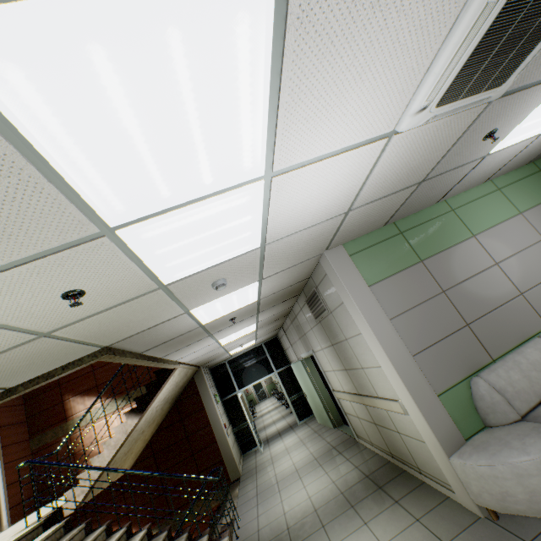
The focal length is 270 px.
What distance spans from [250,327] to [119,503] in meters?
6.18

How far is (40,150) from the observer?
997mm

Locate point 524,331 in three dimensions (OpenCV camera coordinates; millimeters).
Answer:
(3338, 805, 3555)

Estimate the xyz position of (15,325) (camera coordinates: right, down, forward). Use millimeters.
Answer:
(-1822, 396, 1934)

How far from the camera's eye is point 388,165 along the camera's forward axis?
2348 mm

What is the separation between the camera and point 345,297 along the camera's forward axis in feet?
12.2

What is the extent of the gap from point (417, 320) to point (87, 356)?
160 inches

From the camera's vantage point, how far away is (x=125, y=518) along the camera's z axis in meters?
7.25

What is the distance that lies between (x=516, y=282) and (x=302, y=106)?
13.9 ft

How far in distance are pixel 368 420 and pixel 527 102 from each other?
4944mm

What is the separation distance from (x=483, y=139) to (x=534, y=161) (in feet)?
10.3

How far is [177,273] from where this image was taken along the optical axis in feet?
7.70

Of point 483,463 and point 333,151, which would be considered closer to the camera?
point 333,151

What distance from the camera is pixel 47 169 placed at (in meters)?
1.08

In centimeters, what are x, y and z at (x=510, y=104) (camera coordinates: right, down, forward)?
(210, -146, 237)

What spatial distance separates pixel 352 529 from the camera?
3525mm

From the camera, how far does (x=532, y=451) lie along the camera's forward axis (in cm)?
240

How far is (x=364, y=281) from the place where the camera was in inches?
144

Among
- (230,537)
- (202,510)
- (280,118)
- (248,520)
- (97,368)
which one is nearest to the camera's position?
(280,118)

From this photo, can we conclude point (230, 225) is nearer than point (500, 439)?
Yes

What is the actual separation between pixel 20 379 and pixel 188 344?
2475 millimetres

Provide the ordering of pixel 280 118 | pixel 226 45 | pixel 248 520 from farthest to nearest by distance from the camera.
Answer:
1. pixel 248 520
2. pixel 280 118
3. pixel 226 45

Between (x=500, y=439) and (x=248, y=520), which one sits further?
(x=248, y=520)
